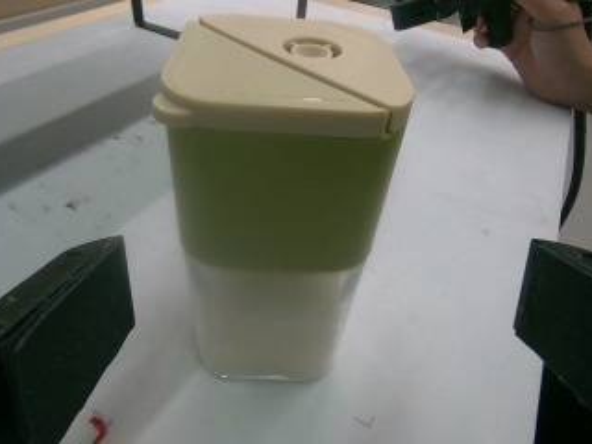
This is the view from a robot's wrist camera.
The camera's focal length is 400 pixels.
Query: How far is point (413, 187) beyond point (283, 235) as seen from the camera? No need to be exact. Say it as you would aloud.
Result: Seventeen centimetres
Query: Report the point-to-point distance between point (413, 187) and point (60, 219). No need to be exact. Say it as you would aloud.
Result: Twenty-two centimetres
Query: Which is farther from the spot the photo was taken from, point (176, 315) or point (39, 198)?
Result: Point (39, 198)
